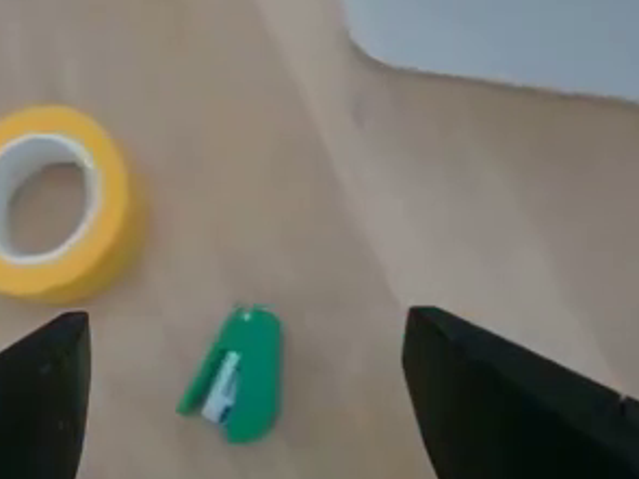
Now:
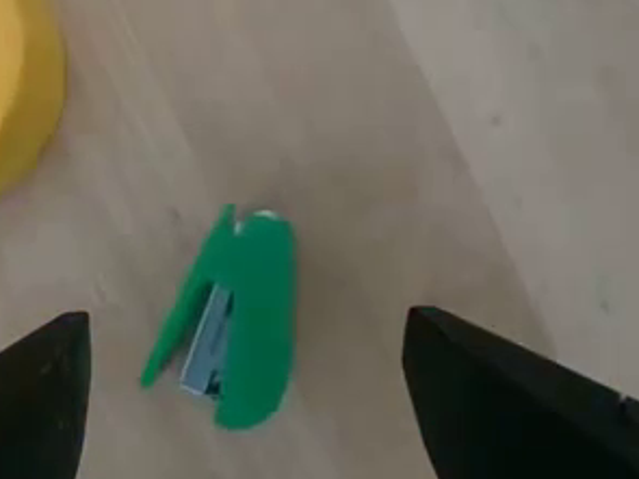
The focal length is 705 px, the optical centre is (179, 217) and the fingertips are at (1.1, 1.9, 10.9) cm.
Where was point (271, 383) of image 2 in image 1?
[264, 416]
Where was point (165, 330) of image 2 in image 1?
[194, 382]
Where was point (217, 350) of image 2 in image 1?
[228, 393]
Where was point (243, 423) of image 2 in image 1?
[243, 439]
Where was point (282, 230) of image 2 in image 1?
[274, 321]
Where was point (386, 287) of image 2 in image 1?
[340, 365]
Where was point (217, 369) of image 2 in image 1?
[228, 406]
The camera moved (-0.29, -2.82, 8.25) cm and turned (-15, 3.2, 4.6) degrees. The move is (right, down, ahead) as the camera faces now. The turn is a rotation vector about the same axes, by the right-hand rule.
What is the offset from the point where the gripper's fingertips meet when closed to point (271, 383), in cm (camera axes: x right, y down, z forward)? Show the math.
In image 1: (264, 416)
Lens distortion: small
Without the rotation = (264, 416) rotated by (15, -3.2, -4.6) degrees = (230, 220)
Parallax in y = 220 − 383 = -163 px
Pixels from centre = 220 − 217 = 3 px
Depth = (focal length × move down − pixels from centre × move ahead) ÷ parallax = (705 × (-2.82) − 3 × 8.25) ÷ (-163) = (-1988.1 − 24.75) ÷ (-163) = -2012.85 ÷ (-163) = 12.3 cm
Right of the camera = (x − centre x) × depth ÷ focal length = (271 − 179) × 12.3 ÷ 705 = 1.6 cm
Down from the camera = (y − centre y) × depth ÷ focal length = (383 − 217) × 12.3 ÷ 705 = 2.9 cm
From the fingertips = (right, down, depth) − fingertips = (1.6, 2.9, 12.3) − (1.1, 1.9, 10.9) = (0.5, 1.0, 1.4) cm
Would the fingertips close on that exact spot? maybe
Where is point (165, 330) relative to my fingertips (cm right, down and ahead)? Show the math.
In image 1: (194, 382)
Lens distortion: small
Without the rotation = (194, 382) rotated by (15, -3.2, -4.6) degrees = (160, 195)
Parallax in y = 195 − 330 = -135 px
Pixels from centre = 195 − 217 = -22 px
Depth = (focal length × move down − pixels from centre × move ahead) ÷ parallax = (705 × (-2.82) − (-22) × 8.25) ÷ (-135) = (-1988.1 − (-181.5)) ÷ (-135) = -1806.6 ÷ (-135) = 13.4 cm
Right of the camera = (x − centre x) × depth ÷ focal length = (165 − 179) × 13.4 ÷ 705 = -0.3 cm
Down from the camera = (y − centre y) × depth ÷ focal length = (330 − 217) × 13.4 ÷ 705 = 2.1 cm
From the fingertips = (right, down, depth) − fingertips = (-0.3, 2.1, 13.4) − (1.1, 1.9, 10.9) = (-1.4, 0.2, 2.5) cm
Would the fingertips close on that exact spot? no
